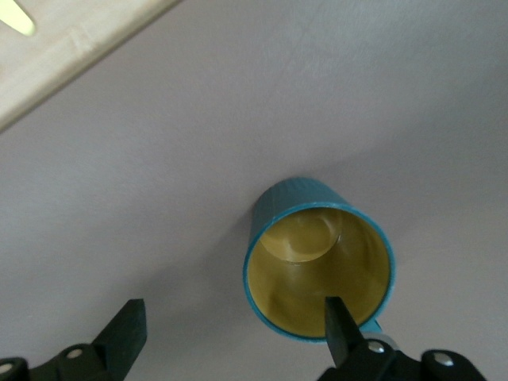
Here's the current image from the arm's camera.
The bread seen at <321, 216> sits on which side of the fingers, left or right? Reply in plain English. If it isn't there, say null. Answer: null
